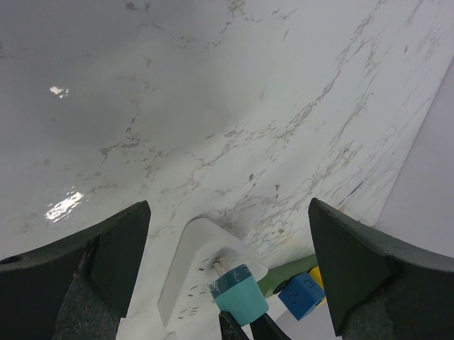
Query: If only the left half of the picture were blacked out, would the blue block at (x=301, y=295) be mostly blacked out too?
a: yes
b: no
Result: b
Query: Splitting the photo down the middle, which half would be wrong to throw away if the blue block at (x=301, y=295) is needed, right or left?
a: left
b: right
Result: b
